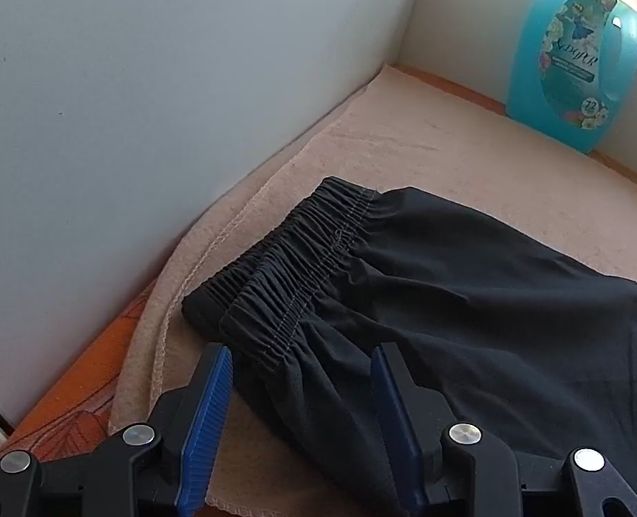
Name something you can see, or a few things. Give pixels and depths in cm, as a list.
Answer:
- black pants (552,338): 17.8 cm

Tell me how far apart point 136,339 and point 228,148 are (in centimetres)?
10.8

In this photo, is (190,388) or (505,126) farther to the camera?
(505,126)

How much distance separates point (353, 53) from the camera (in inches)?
13.76

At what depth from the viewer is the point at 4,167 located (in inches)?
3.29

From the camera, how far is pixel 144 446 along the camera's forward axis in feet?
0.23

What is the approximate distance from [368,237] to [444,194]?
0.11 meters

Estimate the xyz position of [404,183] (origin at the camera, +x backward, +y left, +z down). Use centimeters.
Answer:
(-28.0, -5.8, -5.0)

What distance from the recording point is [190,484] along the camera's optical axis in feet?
0.23

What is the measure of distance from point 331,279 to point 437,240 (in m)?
0.06

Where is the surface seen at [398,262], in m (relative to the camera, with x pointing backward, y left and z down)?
(-0.190, -0.036, 0.002)

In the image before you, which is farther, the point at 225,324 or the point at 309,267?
the point at 309,267

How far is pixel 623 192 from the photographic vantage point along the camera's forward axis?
0.41m

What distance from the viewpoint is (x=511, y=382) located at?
0.15m

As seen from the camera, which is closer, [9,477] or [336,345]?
[9,477]

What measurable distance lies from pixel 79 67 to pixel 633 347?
0.27 meters

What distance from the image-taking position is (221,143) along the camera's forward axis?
0.20 m

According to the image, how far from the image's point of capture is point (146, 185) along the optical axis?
6.05 inches
